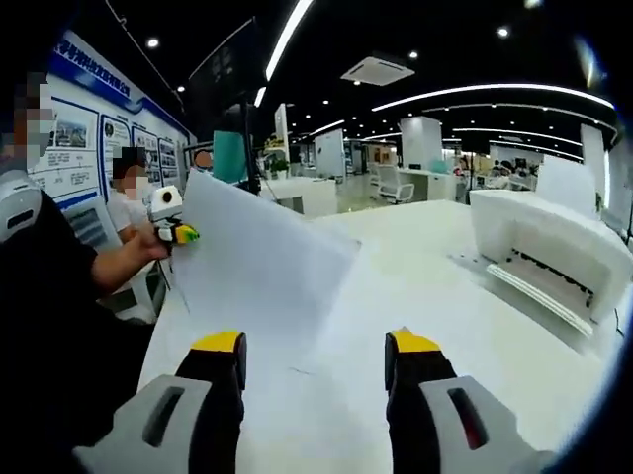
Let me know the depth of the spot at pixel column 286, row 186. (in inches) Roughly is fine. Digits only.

82

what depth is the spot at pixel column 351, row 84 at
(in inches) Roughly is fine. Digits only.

135

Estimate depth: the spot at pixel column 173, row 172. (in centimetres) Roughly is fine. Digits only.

330

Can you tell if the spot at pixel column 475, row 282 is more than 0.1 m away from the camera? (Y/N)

Y

